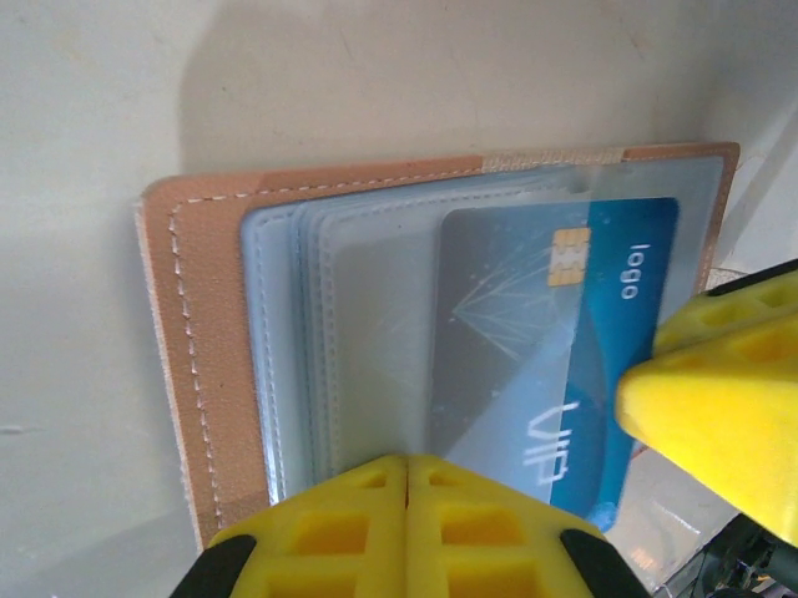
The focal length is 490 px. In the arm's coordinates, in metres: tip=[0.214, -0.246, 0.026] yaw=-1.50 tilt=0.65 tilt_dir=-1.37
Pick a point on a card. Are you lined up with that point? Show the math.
Card: at (550, 289)
Where the gripper would land if it went straight down: (370, 446)
Offset right in the picture ≈ 0.035 m
Offset up in the picture ≈ 0.032 m
Picture right, in the arm's axes = (cos(yaw), sin(yaw)) = (cos(-1.50), sin(-1.50)) = (0.071, -0.997)
Picture up, in the arm's axes = (-sin(yaw), cos(yaw)) = (0.997, 0.071)
Move = offset right × picture right + offset up × picture up = 0.035 × (0.071, -0.997) + 0.032 × (0.997, 0.071) = (0.034, -0.033) m
Target = tip + move = (0.214, -0.246) + (0.034, -0.033) = (0.248, -0.279) m
Length of the move = √(0.034² + (-0.033)²) = 0.047 m
Lined up (within 0.02 m)? 0.047 ≥ 0.02, so no
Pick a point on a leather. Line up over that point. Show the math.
Leather: at (190, 214)
Where the gripper would land if it went straight down: (370, 446)
Offset right in the picture ≈ -0.029 m
Offset up in the picture ≈ 0.054 m
Picture right, in the arm's axes = (cos(yaw), sin(yaw)) = (cos(-1.50), sin(-1.50)) = (0.071, -0.997)
Picture up, in the arm's axes = (-sin(yaw), cos(yaw)) = (0.997, 0.071)
Move = offset right × picture right + offset up × picture up = -0.029 × (0.071, -0.997) + 0.054 × (0.997, 0.071) = (0.052, 0.033) m
Target = tip + move = (0.214, -0.246) + (0.052, 0.033) = (0.266, -0.213) m
Length of the move = √(0.052² + 0.033²) = 0.062 m
Lined up before the move (within 0.02 m)? 0.062 ≥ 0.02, so no
